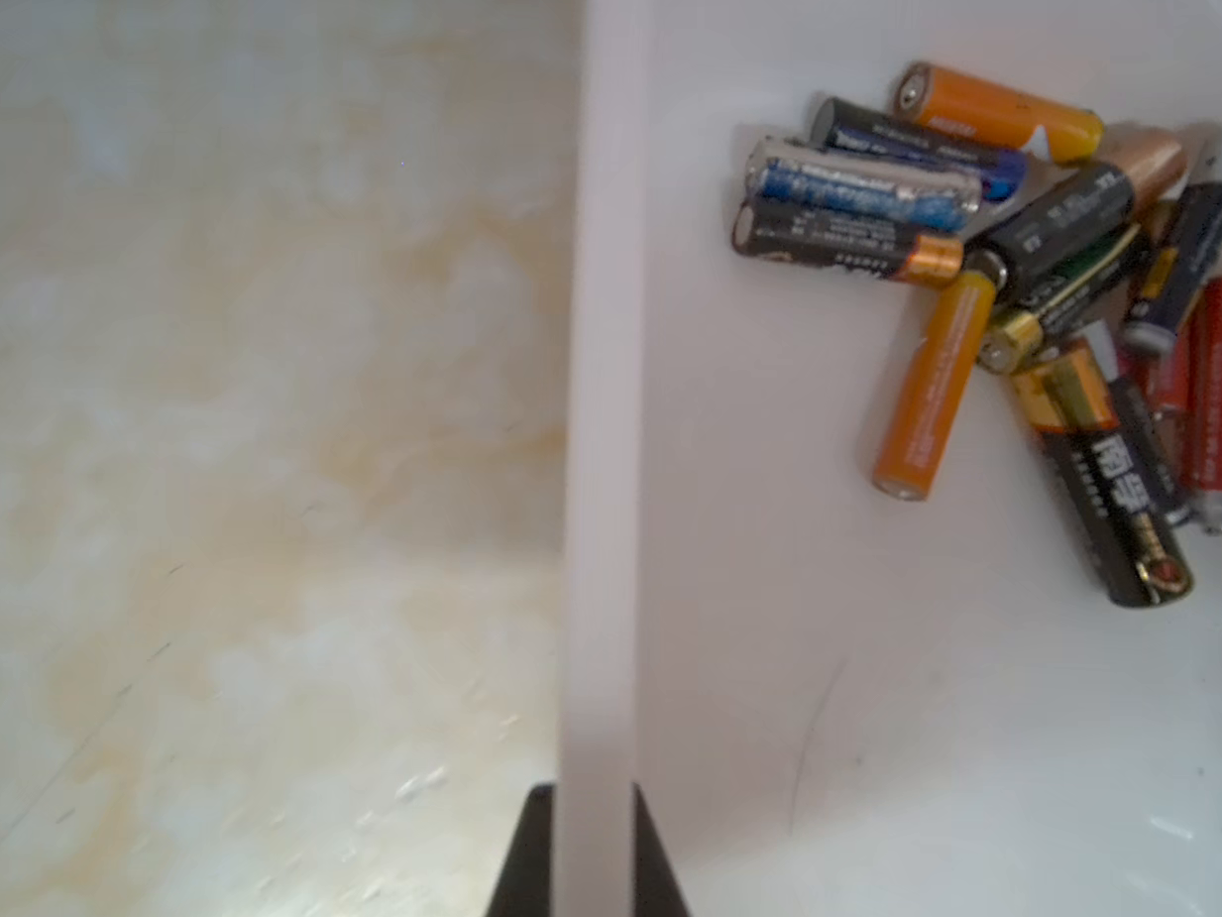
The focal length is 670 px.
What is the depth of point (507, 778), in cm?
17.9
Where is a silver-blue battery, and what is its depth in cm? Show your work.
Pixel: (864, 185)
Opposite edges: (749, 163), (980, 206)
Apparent size = sqrt((980 - 749)^2 + (206 - 163)^2) = 235 px
True size: about 4.7 cm
Depth = focal length * true size / apparent size = 670 * 4.7 / 235 = 13.4 cm
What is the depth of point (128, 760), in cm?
17.6
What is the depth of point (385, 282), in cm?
18.3
